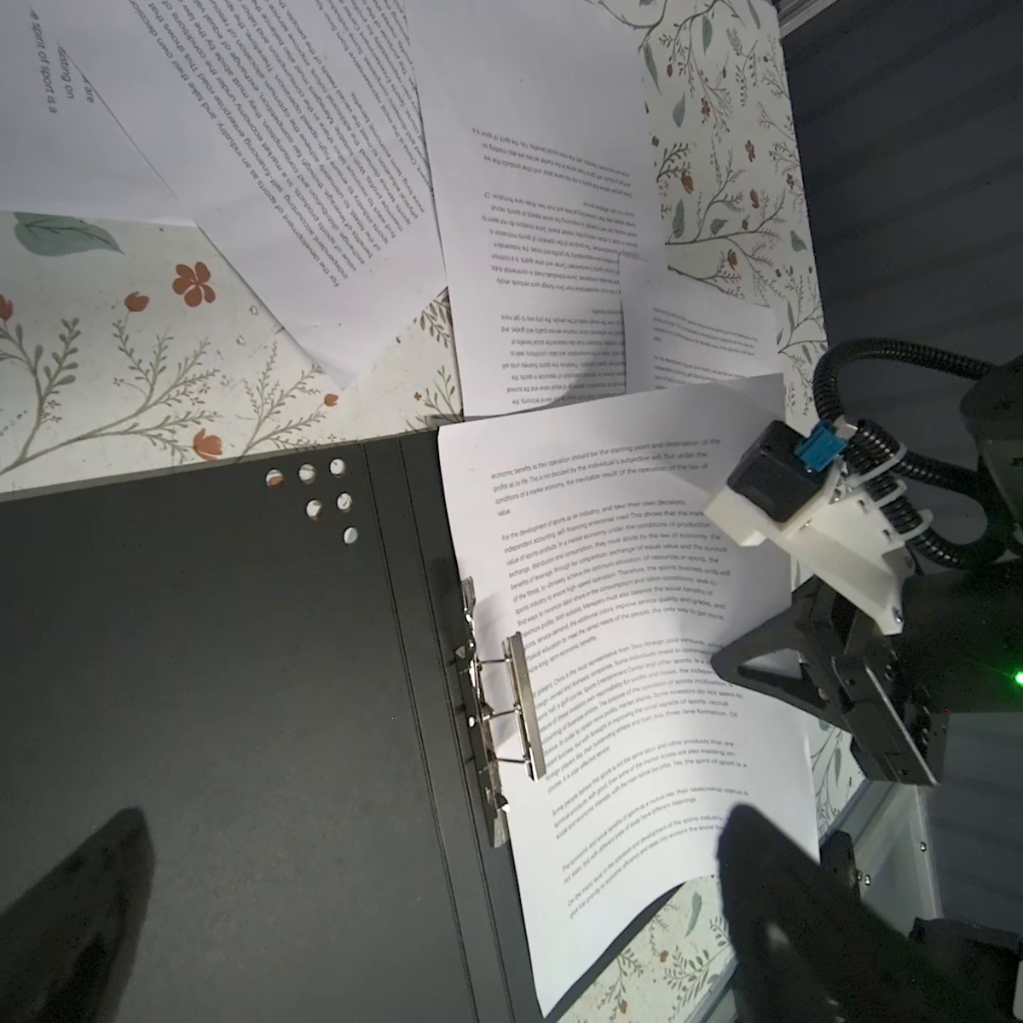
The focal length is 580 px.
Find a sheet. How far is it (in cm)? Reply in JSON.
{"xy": [259, 97], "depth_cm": 24.9}
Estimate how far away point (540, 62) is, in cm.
35.3
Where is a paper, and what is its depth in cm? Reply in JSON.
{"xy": [595, 556], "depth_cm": 35.5}
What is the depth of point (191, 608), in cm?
22.0
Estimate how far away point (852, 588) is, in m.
0.260
